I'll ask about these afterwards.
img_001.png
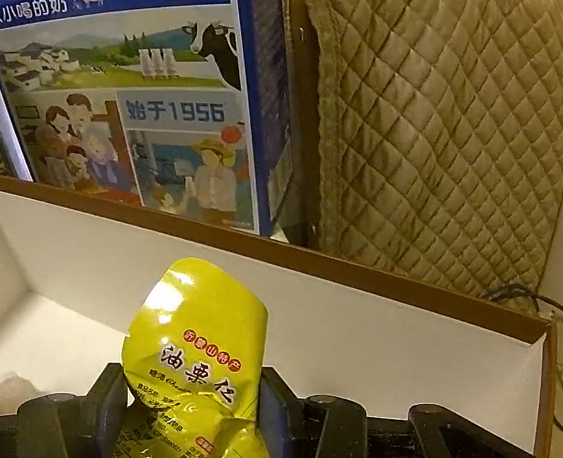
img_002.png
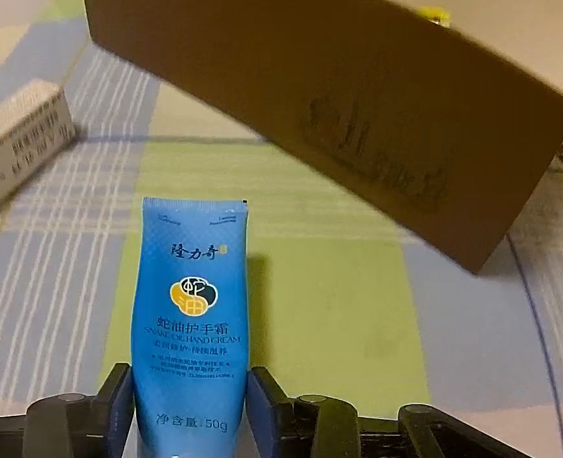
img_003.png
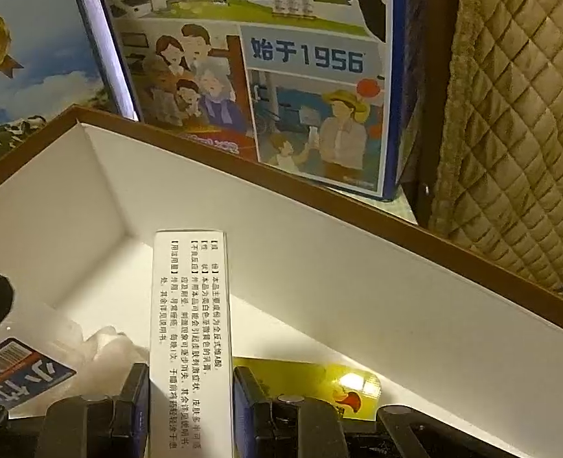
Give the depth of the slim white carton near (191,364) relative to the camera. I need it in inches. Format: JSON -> {"estimate_in": 5.2}
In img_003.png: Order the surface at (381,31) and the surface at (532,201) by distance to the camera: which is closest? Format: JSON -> {"estimate": "surface at (381,31)"}
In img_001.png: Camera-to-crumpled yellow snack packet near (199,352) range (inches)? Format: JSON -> {"estimate_in": 5.2}
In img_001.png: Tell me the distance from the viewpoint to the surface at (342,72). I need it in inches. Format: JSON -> {"estimate_in": 16.9}
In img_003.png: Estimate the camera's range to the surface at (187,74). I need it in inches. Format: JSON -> {"estimate_in": 13.7}
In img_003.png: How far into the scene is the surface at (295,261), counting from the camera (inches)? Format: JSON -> {"estimate_in": 9.4}
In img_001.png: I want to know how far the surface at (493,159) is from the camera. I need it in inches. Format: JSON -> {"estimate_in": 22.1}
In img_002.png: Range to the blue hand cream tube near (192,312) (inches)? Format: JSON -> {"estimate_in": 5.9}
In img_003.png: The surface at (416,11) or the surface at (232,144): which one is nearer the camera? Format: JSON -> {"estimate": "surface at (416,11)"}
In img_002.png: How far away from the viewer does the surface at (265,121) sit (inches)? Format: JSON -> {"estimate_in": 11.6}
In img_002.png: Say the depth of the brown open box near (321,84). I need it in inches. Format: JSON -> {"estimate_in": 9.8}
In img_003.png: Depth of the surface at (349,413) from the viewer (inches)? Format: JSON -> {"estimate_in": 8.7}
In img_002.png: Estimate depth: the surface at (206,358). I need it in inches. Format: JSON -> {"estimate_in": 5.5}
